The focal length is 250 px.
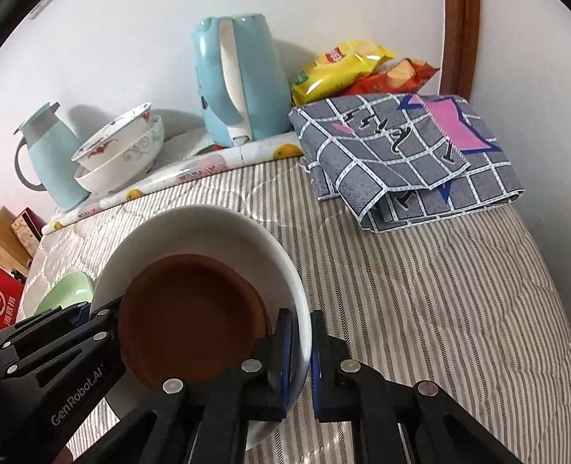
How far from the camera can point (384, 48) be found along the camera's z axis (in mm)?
293

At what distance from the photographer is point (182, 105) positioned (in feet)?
1.439

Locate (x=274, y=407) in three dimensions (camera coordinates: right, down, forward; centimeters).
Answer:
(-0.4, 5.1, 6.0)

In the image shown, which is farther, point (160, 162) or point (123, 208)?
point (160, 162)

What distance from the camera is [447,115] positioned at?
25.4cm

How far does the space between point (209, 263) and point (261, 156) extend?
24.4 cm

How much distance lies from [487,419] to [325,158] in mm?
289

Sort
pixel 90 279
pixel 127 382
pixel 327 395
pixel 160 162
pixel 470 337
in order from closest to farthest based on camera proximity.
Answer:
pixel 327 395 < pixel 127 382 < pixel 470 337 < pixel 90 279 < pixel 160 162

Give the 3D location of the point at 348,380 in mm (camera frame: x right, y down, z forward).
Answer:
(19, 46, 67)

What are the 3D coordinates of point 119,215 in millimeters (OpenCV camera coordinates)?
(-272, -32, 345)

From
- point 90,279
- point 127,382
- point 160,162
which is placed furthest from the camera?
point 160,162

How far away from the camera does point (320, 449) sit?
0.435ft

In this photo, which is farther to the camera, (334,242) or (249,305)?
(334,242)

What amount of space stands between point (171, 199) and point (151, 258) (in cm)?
23.0

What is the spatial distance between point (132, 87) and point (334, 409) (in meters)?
0.579

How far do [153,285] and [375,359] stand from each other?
166 mm

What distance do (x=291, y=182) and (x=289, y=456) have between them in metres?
0.290

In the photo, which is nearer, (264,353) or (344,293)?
(264,353)

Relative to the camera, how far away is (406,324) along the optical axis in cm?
18.3

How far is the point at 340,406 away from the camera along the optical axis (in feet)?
0.195

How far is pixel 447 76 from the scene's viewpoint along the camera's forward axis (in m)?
0.383

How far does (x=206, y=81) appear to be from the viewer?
0.237 metres

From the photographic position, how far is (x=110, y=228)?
1.091 ft
